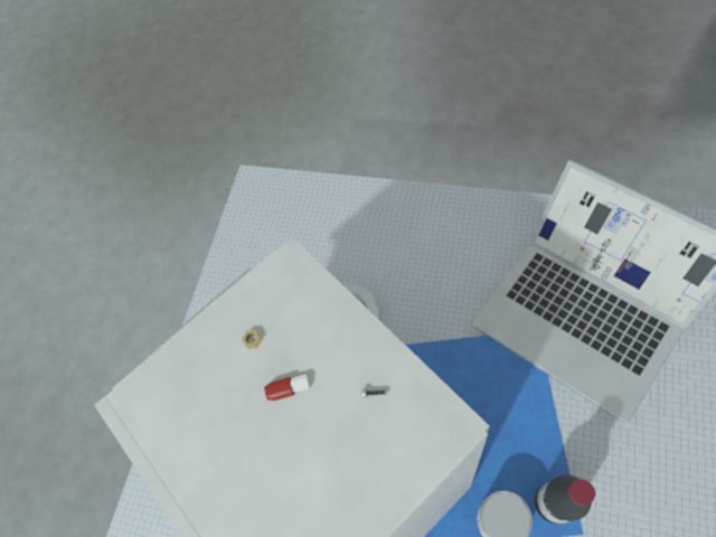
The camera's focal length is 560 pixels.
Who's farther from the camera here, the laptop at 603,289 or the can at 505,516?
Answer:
The laptop
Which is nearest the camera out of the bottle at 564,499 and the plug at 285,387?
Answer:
The plug
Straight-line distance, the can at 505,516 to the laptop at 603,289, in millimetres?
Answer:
462 mm
